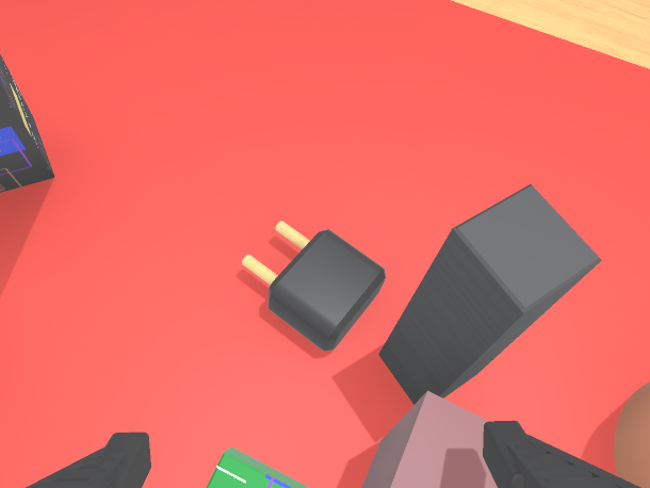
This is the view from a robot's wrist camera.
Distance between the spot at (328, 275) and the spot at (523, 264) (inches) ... 3.3 in
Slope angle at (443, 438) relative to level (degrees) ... 0°
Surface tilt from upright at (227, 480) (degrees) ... 71°
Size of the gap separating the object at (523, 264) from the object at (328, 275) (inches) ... 0.5 in
